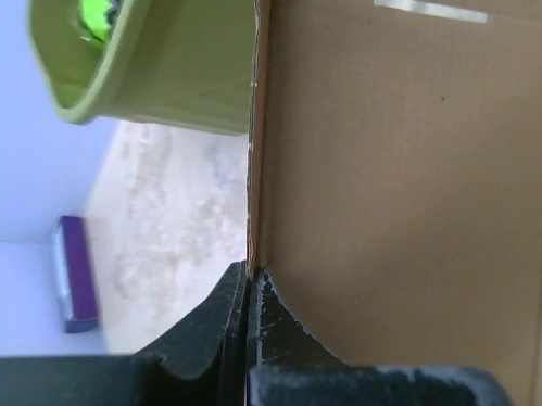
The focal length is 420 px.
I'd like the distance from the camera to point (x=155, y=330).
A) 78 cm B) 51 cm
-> B
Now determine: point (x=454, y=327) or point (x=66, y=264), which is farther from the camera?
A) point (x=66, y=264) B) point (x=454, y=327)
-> A
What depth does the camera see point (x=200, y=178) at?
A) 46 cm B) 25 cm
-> A
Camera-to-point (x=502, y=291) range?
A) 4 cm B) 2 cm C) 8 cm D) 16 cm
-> D
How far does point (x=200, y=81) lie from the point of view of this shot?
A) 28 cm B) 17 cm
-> A
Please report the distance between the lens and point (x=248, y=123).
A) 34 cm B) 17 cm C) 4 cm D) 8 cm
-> A
